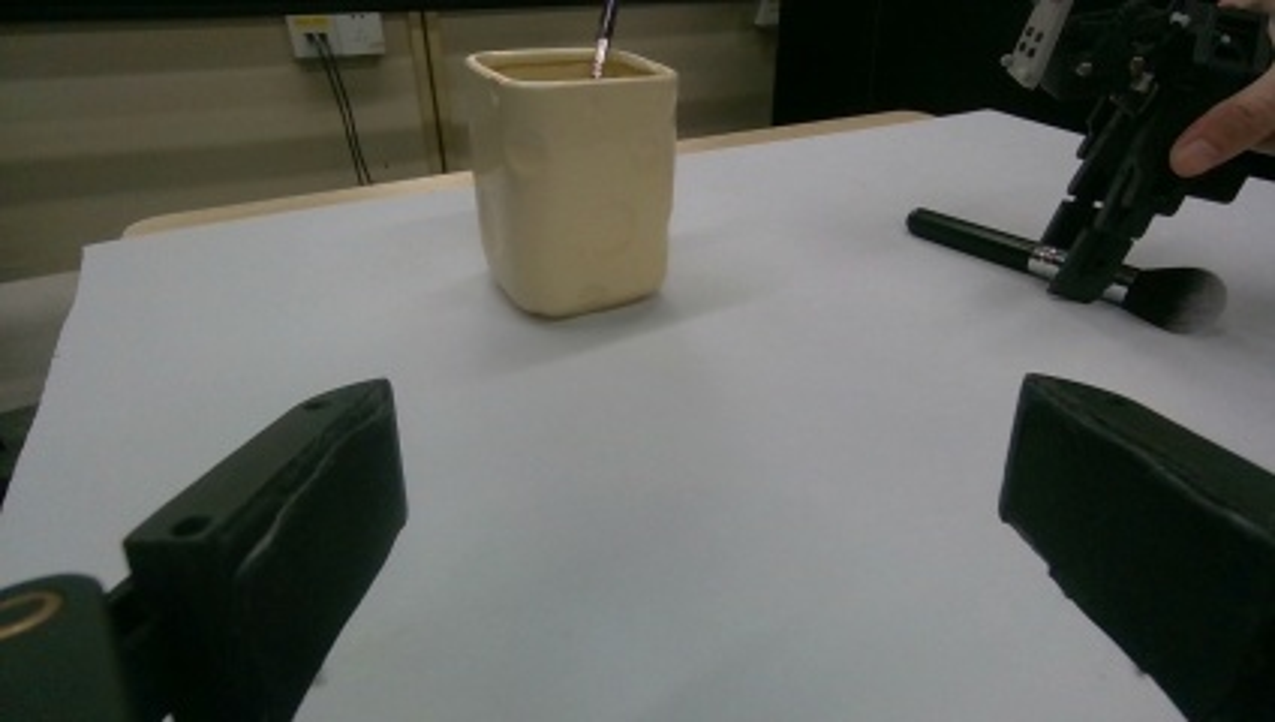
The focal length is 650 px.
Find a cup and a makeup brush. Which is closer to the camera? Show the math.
Cup: at (572, 130), depth ~ 26.5 cm
Makeup brush: at (1174, 296), depth ~ 31.5 cm
Compare the depths: 26.5 < 31.5
Answer: cup
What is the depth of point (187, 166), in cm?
125.5
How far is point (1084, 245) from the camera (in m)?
0.331
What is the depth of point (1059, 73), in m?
0.312
